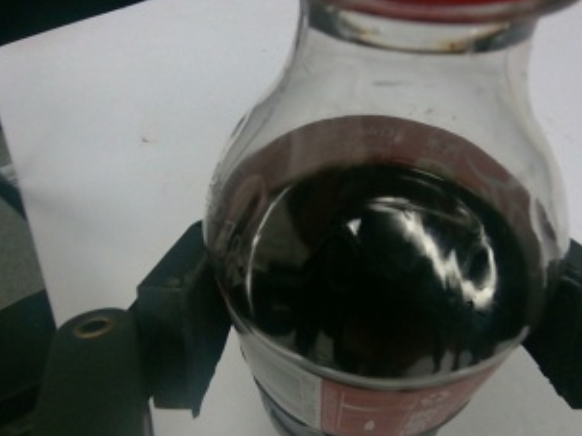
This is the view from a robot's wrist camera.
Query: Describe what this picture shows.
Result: A clear bottle with a red cap and a red label, partly filled with dark liquid, sits between black gripper fingers over a white surface.
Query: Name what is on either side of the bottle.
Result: Black gripper fingers
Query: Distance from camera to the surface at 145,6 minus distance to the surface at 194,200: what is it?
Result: roughly 16.9cm
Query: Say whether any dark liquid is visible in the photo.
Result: Yes, there is.
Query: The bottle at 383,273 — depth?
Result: roughly 6.6cm
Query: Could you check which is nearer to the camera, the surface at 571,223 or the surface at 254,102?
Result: the surface at 571,223
